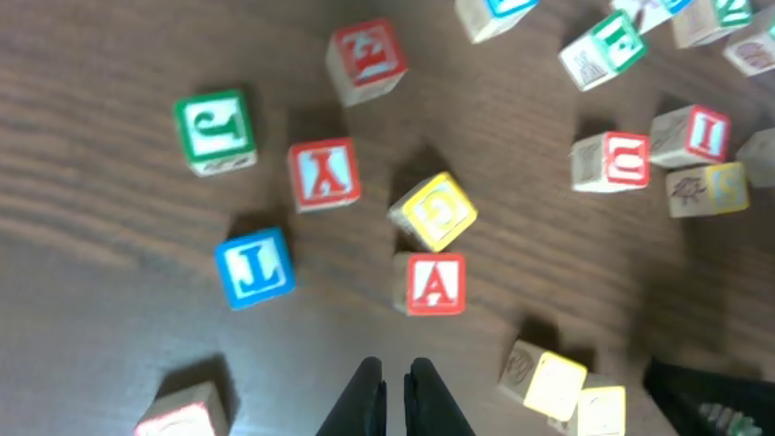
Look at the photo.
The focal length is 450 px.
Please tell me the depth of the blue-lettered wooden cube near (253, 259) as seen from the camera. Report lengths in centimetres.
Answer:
20.3 centimetres
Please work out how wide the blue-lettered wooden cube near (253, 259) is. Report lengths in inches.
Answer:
1.2 inches
